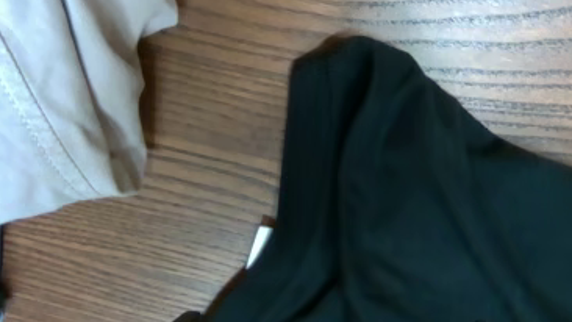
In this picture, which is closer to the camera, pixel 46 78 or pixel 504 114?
pixel 46 78

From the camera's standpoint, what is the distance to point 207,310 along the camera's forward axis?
266mm

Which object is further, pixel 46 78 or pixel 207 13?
pixel 207 13

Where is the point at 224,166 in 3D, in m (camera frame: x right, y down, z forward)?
(-0.028, 0.003, 0.243)

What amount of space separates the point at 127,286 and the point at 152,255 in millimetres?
23

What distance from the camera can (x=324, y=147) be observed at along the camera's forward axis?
23.2 centimetres

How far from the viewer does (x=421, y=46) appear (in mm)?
217

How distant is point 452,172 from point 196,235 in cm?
12.7

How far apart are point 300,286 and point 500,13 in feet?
0.517

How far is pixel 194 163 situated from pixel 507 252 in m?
0.155

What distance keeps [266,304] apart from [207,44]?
0.421 feet

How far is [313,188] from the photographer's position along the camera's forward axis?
0.780 feet

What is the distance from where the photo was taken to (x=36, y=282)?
271 mm

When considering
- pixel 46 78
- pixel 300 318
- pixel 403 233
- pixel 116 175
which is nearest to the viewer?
pixel 46 78

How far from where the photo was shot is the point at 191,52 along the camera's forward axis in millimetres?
229

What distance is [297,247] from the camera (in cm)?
24.7

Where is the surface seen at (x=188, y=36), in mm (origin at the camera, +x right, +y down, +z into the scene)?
(-42, -54, 227)

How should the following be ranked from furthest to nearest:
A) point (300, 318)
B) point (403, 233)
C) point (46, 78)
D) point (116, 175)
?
point (300, 318), point (403, 233), point (116, 175), point (46, 78)

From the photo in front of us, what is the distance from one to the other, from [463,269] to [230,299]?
0.117 meters

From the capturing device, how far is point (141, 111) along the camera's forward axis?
0.238 m

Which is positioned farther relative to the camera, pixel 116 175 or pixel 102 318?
pixel 102 318

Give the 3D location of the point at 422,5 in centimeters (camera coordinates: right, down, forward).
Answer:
(5.9, -6.7, 21.2)

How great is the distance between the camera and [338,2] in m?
0.216
